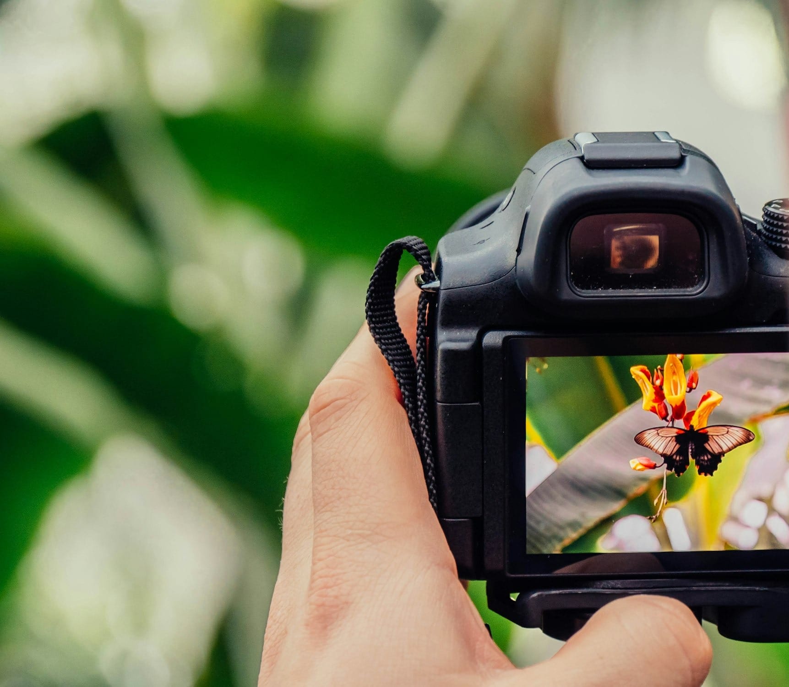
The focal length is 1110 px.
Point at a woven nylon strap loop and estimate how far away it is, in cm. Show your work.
Position in the image: (400, 345)
Edges: (390, 243), (433, 508)
Span in pixels = √((433 - 390)² + (508 - 243)²) = 268 px
Real span ≈ 5.7 cm
Distance = focal length × real span / span in pixels = 1110 × 5.7 / 268 = 23.6 cm
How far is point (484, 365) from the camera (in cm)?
22.4
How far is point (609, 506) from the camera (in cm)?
23.1
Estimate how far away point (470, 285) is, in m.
0.23
